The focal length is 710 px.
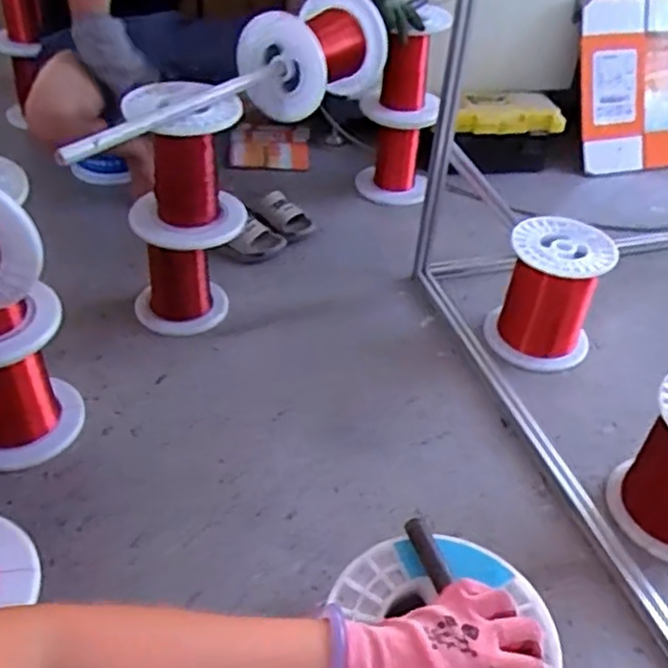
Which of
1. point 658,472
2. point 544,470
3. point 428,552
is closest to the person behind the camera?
point 428,552

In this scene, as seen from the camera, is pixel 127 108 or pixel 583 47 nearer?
pixel 127 108

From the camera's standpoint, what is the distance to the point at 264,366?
1.33m

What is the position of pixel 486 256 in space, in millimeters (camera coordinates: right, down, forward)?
(345, -174, 1595)

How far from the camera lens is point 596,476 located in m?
1.22

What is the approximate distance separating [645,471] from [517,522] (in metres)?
0.21

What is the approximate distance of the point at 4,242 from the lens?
861mm

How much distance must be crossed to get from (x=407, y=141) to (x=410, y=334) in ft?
2.01

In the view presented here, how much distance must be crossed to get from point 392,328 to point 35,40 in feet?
4.21

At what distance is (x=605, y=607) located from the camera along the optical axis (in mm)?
1009

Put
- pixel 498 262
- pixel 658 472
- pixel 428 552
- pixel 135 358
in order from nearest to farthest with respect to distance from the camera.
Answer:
1. pixel 428 552
2. pixel 658 472
3. pixel 135 358
4. pixel 498 262

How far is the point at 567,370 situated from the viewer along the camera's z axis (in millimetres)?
1378

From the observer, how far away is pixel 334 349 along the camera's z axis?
137.7 cm

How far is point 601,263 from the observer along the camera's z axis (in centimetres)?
130.0

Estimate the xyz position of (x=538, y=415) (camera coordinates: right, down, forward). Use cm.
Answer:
(37.9, 15.2, 131.0)

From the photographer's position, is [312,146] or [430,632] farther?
[312,146]

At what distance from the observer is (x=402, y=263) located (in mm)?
1633

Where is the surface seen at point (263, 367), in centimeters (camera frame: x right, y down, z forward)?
(-13.2, 6.4, 132.8)

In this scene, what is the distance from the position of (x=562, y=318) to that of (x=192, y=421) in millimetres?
710

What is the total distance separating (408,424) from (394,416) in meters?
0.03

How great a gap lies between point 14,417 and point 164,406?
246 mm

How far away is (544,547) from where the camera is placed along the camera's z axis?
1.07 metres

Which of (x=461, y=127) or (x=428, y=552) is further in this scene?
(x=461, y=127)
